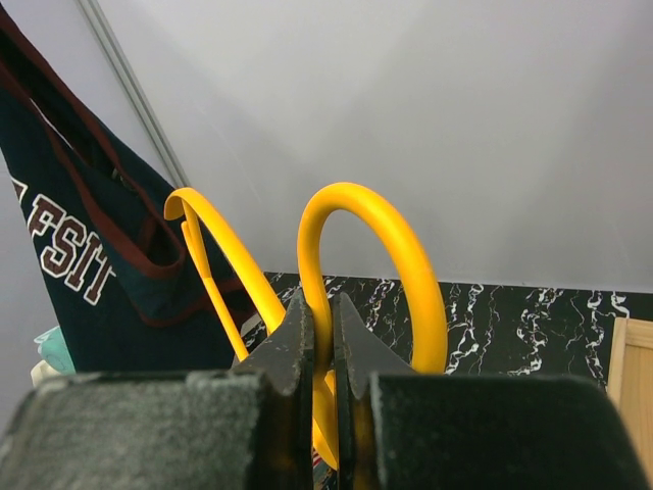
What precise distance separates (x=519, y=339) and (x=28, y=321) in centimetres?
95.4

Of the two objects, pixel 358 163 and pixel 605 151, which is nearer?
pixel 605 151

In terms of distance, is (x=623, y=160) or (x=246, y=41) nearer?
(x=623, y=160)

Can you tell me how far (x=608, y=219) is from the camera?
698mm

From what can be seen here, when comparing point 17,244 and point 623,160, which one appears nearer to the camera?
point 623,160

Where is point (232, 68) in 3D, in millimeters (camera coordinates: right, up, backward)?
(-204, 374, -823)

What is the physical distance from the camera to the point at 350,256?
3.321 ft

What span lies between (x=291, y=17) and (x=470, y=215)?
0.505 metres

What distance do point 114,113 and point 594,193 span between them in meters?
1.019

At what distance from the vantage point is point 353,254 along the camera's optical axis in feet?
3.287

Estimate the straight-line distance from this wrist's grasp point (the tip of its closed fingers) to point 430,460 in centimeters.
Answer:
11.8

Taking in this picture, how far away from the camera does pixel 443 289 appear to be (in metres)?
0.906

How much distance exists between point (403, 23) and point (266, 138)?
379mm

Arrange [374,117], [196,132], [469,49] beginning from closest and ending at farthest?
1. [469,49]
2. [374,117]
3. [196,132]

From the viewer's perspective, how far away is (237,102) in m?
0.869

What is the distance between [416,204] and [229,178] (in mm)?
483

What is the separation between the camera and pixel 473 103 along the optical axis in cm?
67.5

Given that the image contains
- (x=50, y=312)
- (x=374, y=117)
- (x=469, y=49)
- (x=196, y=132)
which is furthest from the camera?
(x=196, y=132)

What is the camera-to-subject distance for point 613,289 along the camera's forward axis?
76.7cm

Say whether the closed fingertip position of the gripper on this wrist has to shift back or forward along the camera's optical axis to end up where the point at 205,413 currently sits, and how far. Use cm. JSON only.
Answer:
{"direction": "back", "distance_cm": 11.5}

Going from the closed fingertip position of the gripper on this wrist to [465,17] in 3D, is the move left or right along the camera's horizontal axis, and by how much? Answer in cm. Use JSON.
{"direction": "right", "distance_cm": 20.9}

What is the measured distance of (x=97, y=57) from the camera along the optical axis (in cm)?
89.3

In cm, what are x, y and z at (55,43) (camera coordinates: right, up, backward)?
(-57.2, 42.8, -82.1)

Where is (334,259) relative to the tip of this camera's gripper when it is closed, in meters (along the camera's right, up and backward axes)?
(0.011, -0.008, -0.892)

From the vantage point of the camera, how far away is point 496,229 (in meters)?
0.797

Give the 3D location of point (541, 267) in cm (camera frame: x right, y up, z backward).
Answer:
(42.9, -3.8, -80.8)

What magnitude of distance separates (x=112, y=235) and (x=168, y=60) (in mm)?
636
